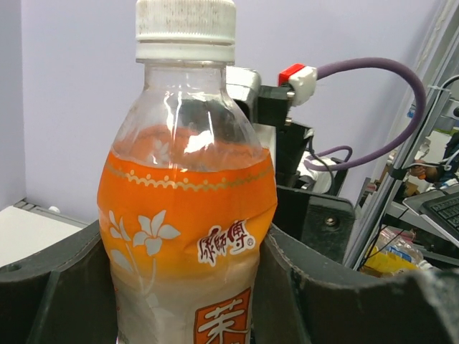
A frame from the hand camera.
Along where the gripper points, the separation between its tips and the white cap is 1.0 centimeters.
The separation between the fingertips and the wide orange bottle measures 6.4 centimeters.
